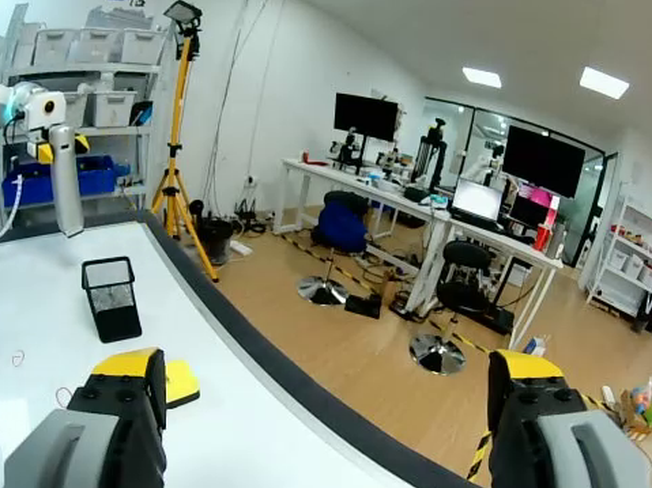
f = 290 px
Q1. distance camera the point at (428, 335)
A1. It's roughly 1728 mm from the lens.

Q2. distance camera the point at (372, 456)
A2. It's roughly 261 mm from the lens.

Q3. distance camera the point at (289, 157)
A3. It's roughly 3289 mm from the lens.

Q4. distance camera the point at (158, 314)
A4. It's roughly 399 mm from the lens.

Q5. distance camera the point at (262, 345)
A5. It's roughly 406 mm from the lens.

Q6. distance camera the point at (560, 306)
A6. It's roughly 2451 mm from the lens.

